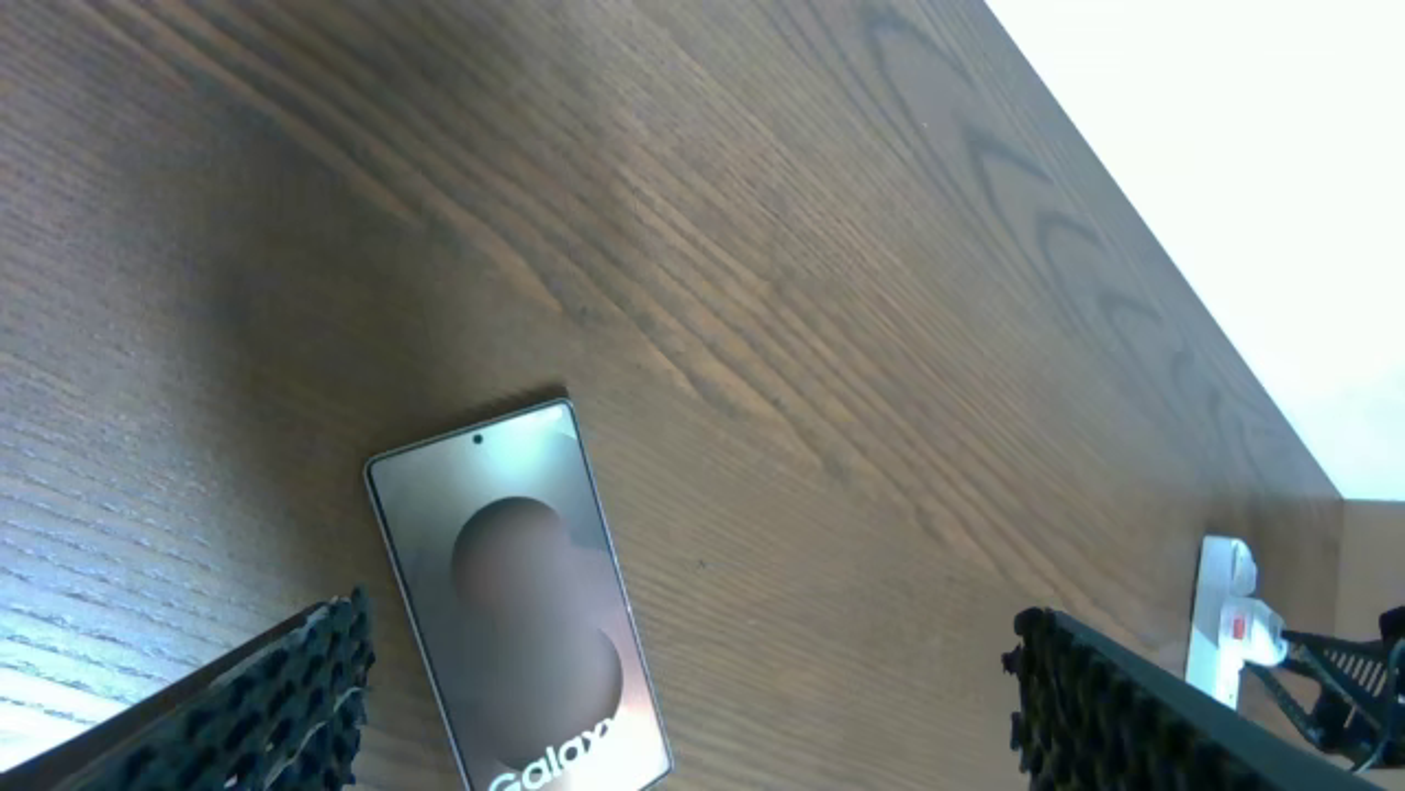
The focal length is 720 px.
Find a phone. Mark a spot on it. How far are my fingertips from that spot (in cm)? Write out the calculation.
Where the fingertips would meet: at (700, 650), depth: about 9.5 cm
Phone: at (486, 502), depth: about 25.5 cm
Forward = object depth - fingertip depth = 25.5 - 9.5 = 16.0 cm
Right of the fingertips: about -7.8 cm
Down from the fingertips: about 0.4 cm
Straight-line distance = sqrt(forward^2 + right^2 + down^2) = sqrt(16.0^2 + (-7.8)^2 + 0.4^2) = 17.8 cm
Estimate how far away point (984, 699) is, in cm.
44.9
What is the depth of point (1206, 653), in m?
0.631
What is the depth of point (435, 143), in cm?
25.8
